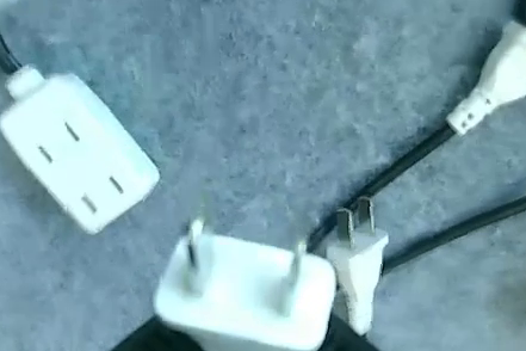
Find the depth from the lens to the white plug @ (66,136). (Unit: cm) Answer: 17.7 cm, roughly.
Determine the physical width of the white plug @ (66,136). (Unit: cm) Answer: Close to 3.3 cm.
